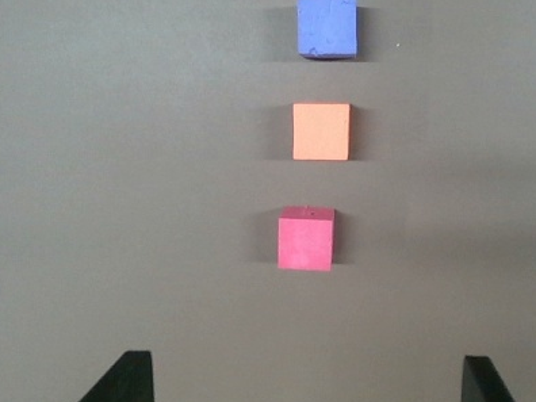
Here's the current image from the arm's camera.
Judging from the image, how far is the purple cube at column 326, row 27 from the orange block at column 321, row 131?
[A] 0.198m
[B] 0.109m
B
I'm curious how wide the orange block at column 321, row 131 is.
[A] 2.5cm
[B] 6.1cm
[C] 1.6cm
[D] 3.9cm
B
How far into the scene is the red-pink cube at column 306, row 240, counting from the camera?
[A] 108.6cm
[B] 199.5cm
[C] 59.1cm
C
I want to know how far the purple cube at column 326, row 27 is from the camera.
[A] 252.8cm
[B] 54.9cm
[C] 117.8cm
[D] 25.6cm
B
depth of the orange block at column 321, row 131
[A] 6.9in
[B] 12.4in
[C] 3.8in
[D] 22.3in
D
